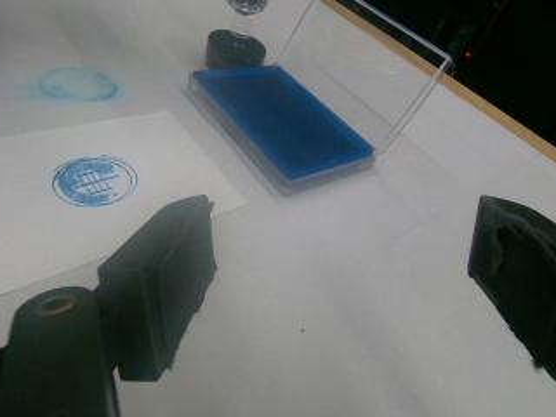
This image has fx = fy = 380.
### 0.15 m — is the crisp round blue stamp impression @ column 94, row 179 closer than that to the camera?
No

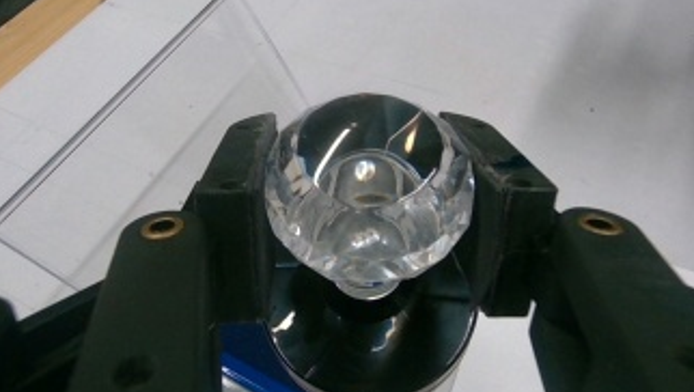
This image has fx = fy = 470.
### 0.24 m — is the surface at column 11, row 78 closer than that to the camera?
No

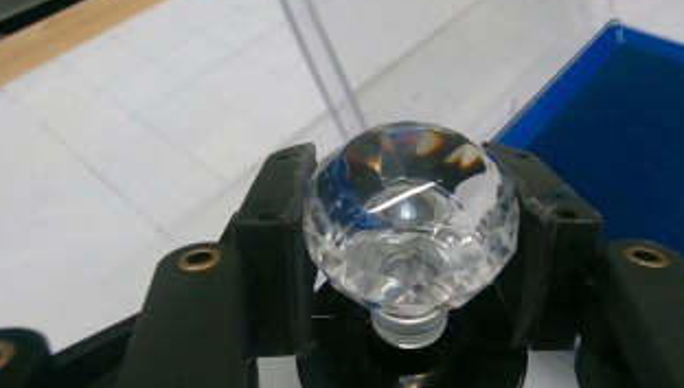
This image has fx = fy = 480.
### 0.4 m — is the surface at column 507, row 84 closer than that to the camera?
Yes

